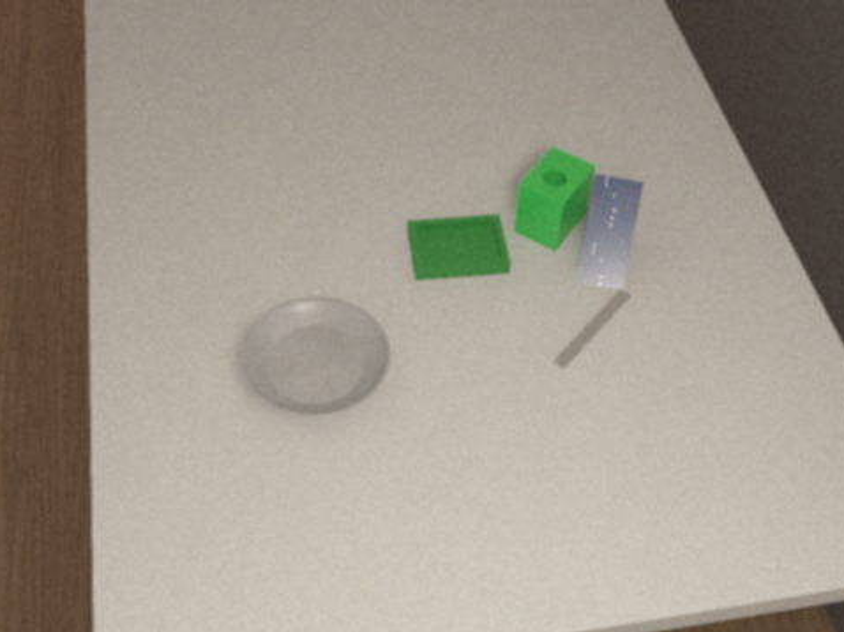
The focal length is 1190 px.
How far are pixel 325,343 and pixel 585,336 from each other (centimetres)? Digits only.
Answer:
25.7
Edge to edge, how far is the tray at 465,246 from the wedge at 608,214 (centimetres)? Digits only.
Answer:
6.9
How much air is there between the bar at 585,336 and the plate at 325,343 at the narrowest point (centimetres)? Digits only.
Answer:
16.0
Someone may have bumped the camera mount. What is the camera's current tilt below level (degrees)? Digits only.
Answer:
50
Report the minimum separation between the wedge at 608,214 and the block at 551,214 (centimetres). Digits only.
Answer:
0.6
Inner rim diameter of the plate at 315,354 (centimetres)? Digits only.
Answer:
13.9
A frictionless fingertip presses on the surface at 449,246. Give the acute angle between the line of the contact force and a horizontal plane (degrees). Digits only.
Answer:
90
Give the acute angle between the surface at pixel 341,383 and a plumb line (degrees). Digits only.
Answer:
89
